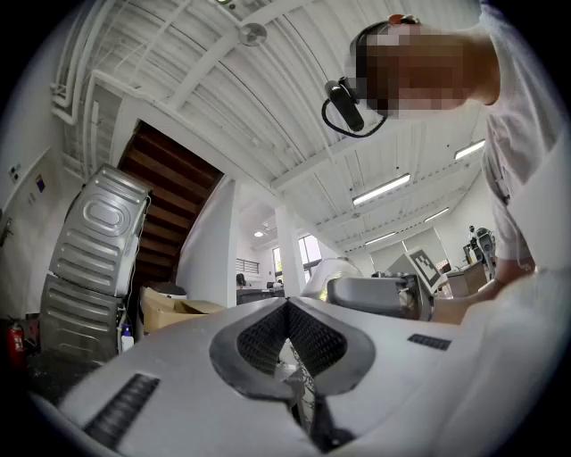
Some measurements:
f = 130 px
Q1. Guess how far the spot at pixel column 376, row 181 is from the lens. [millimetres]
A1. 2365 millimetres

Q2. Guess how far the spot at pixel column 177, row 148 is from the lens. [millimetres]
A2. 1253 millimetres

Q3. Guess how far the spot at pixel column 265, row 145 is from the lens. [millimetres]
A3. 1613 millimetres

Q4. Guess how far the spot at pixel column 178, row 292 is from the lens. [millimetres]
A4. 1214 millimetres

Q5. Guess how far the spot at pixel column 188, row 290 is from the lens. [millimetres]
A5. 1532 millimetres

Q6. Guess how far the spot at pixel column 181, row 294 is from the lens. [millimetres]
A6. 1230 millimetres

